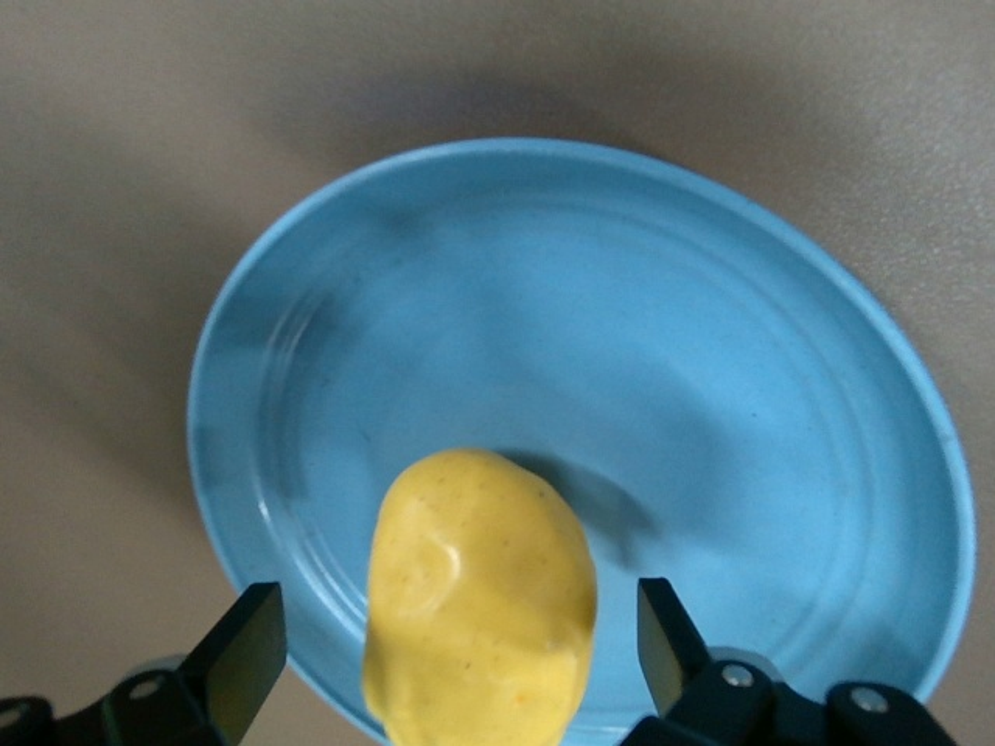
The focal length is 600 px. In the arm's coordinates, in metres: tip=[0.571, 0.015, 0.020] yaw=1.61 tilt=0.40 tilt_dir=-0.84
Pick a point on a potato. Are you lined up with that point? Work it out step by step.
Potato: pixel (484, 597)
Where the gripper would land: (461, 594)
Error right in the image ≈ 0.014 m
Error up in the image ≈ 0.019 m
Image right, in the arm's axes = (cos(yaw), sin(yaw)) = (cos(1.61), sin(1.61)) = (-0.039, 0.999)
Image up, in the arm's axes = (-sin(yaw), cos(yaw)) = (-0.999, -0.039)
Move = error right × image right + error up × image up = 0.014 × (-0.039, 0.999) + 0.019 × (-0.999, -0.039) = (-0.020, 0.013) m
Goal = tip + move = (0.571, 0.015) + (-0.020, 0.013) = (0.551, 0.028) m
Length of the move = √((-0.020)² + 0.013²) = 0.024 m
Lined up (within 0.02 m)? 0.024 ≥ 0.02, so no
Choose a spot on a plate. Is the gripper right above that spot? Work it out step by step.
Plate: pixel (700, 390)
Where the gripper would land: (461, 594)
Error right in the image ≈ 0.056 m
Error up in the image ≈ 0.058 m
Image right, in the arm's axes = (cos(yaw), sin(yaw)) = (cos(1.61), sin(1.61)) = (-0.039, 0.999)
Image up, in the arm's axes = (-sin(yaw), cos(yaw)) = (-0.999, -0.039)
Move = error right × image right + error up × image up = 0.056 × (-0.039, 0.999) + 0.058 × (-0.999, -0.039) = (-0.060, 0.054) m
Goal = tip + move = (0.571, 0.015) + (-0.060, 0.054) = (0.511, 0.069) m
Length of the move = √((-0.060)² + 0.054²) = 0.081 m
Lined up (within 0.02 m)? 0.081 ≥ 0.02, so no
